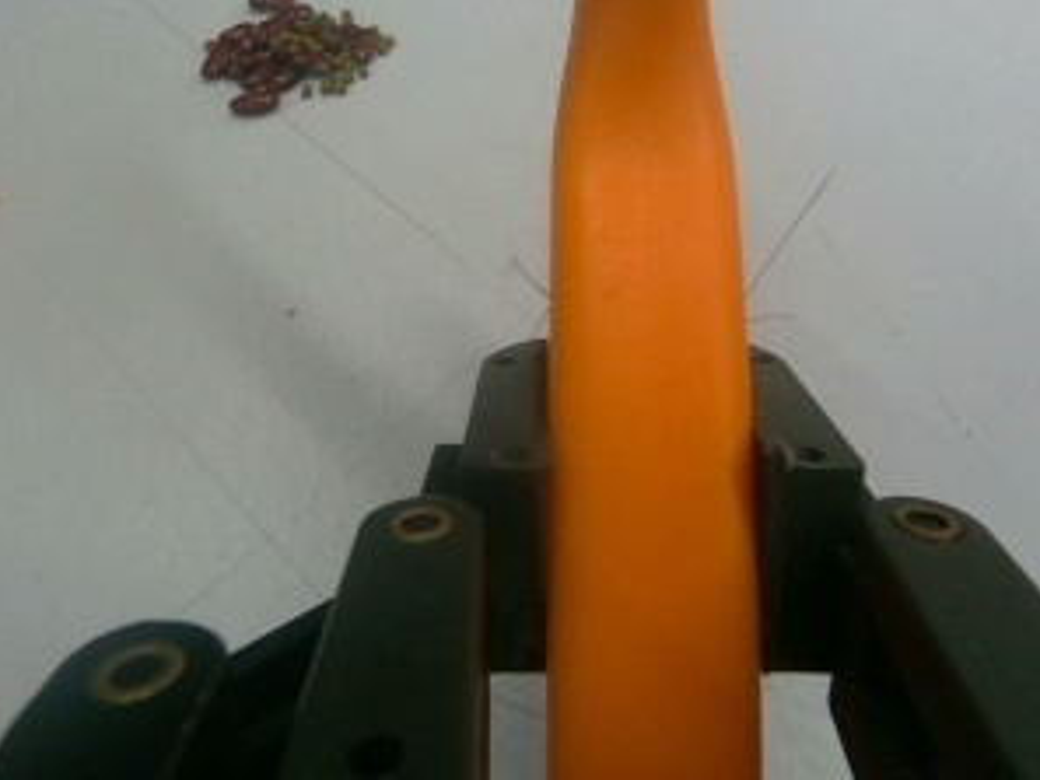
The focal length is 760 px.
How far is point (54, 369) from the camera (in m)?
0.212
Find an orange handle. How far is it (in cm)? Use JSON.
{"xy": [656, 659], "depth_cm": 7.6}
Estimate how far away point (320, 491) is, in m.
0.197
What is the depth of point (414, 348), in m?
0.219
